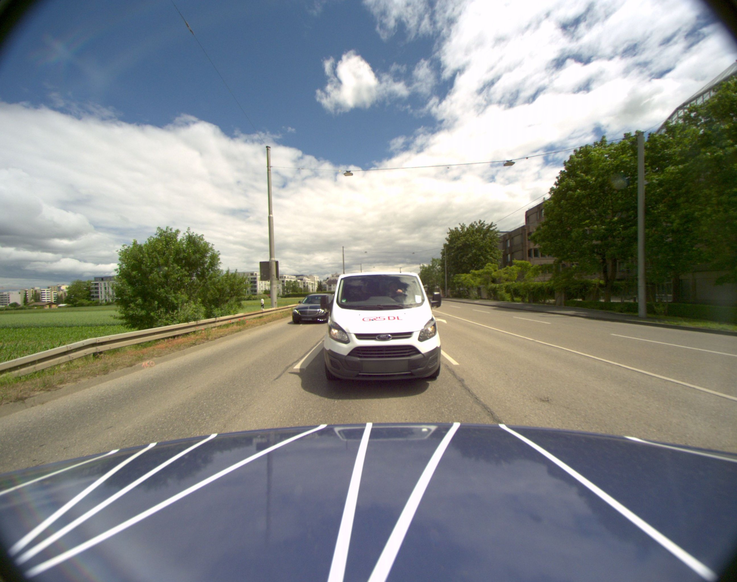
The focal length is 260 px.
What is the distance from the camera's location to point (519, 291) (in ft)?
98.8

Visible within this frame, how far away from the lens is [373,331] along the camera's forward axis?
3968 mm

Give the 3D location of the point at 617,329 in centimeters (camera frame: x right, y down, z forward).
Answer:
(996, 145, 1041)

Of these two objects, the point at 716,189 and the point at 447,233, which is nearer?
the point at 716,189

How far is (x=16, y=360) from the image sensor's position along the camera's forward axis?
1231cm

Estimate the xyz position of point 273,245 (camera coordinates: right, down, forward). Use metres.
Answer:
(-6.00, -2.99, 16.16)

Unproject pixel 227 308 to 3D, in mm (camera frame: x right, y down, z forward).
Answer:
(-6024, 617, 10903)

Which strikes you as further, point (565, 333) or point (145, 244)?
point (565, 333)

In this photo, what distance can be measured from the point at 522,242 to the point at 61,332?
62069 mm

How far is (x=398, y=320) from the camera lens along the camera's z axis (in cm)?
424

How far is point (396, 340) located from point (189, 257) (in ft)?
25.4

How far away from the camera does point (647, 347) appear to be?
732cm

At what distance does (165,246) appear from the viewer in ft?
25.2

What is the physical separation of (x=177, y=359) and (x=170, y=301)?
2.41m

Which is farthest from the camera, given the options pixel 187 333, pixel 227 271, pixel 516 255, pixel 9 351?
pixel 516 255

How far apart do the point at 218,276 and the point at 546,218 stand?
26.3 metres

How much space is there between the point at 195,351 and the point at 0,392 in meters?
3.43

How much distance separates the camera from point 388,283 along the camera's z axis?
523cm

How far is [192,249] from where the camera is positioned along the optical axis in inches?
330

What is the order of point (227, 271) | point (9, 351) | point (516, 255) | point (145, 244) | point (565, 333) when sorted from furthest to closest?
point (516, 255)
point (9, 351)
point (227, 271)
point (565, 333)
point (145, 244)

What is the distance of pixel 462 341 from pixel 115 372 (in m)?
8.71

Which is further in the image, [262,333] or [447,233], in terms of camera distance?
[447,233]

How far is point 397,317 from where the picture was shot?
425cm
